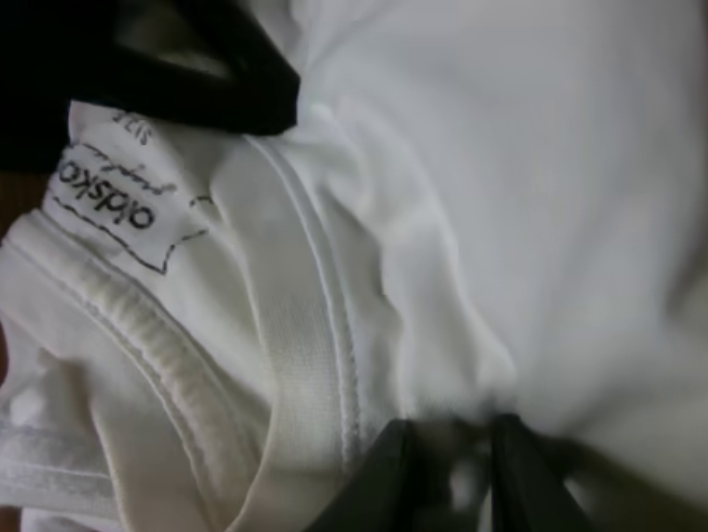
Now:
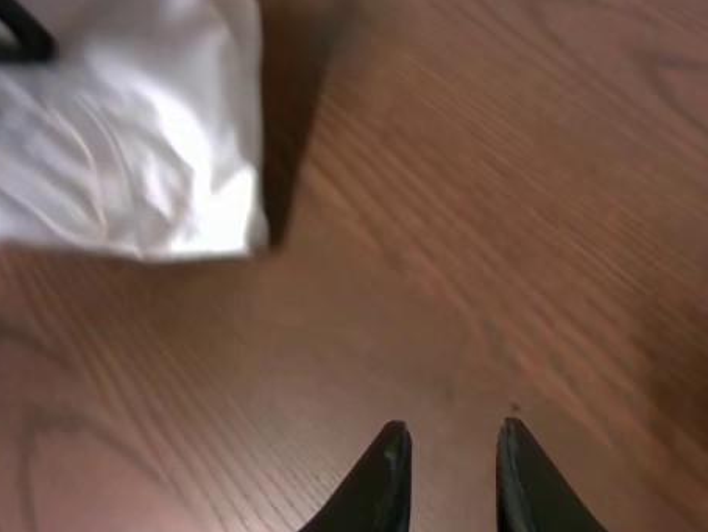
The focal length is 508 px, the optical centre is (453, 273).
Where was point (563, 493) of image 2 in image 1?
on the gripper
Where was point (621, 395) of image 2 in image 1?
out of view
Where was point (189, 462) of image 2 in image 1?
out of view
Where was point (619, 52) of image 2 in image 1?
out of view
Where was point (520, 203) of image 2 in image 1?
out of view
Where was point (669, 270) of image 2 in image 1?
out of view
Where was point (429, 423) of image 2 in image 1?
out of view
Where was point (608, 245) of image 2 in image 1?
out of view
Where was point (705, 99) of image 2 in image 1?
out of view
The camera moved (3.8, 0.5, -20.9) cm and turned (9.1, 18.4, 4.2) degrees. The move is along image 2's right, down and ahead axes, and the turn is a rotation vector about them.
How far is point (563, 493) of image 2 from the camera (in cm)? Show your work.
In image 1: it moves with the camera, so can't triangulate
Depth ≈ 6.7 cm
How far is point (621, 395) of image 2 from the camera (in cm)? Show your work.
In image 1: out of view, so can't triangulate
Depth ≈ 28.7 cm
